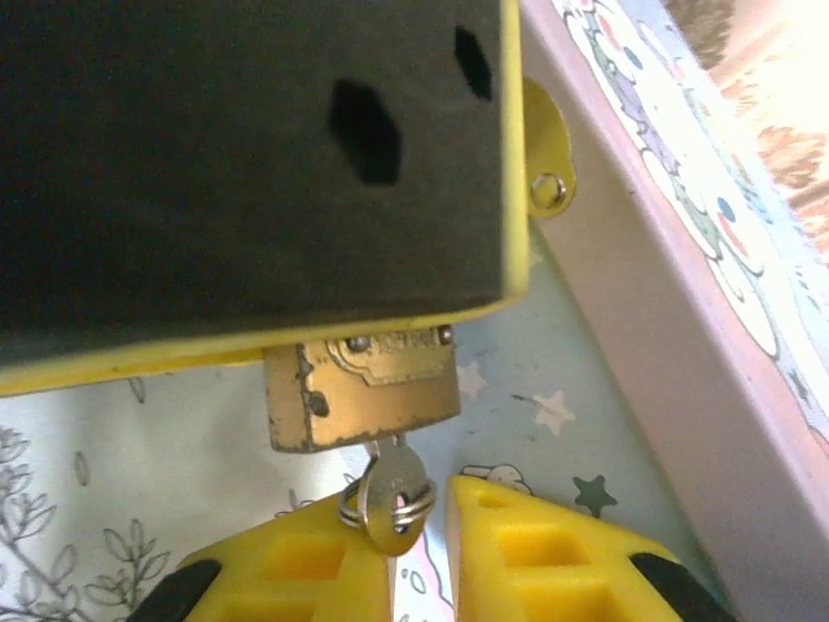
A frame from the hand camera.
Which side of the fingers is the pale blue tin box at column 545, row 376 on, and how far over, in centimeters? right by 2 centimeters
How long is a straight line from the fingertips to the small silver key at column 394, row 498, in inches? roughly 1 inch
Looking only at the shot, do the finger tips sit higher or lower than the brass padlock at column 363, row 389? lower
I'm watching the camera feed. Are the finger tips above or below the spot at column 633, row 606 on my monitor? above
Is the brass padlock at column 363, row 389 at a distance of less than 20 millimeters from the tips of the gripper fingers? no
